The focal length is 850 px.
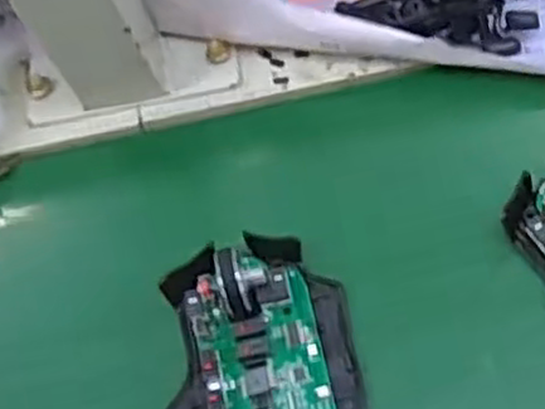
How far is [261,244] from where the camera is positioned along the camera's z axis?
352 mm

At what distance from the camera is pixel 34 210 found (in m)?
0.396

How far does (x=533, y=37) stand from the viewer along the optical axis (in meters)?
0.386

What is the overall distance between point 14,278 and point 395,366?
166 millimetres

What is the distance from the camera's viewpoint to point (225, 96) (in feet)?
1.328

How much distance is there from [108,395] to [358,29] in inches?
7.37

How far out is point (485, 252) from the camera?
0.358m

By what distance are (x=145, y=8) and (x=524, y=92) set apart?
17.9cm

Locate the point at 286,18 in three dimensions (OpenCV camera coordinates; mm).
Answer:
(7, -82, 381)

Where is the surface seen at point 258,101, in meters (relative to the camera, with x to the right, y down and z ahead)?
(-0.005, -0.047, 0.401)

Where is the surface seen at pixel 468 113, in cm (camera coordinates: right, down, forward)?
(9.1, -4.2, 38.7)

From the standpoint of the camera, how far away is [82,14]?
0.351m

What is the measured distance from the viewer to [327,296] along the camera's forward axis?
13.51 inches

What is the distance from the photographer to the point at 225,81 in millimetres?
407

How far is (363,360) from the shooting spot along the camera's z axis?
0.331m

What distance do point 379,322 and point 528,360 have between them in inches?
2.40
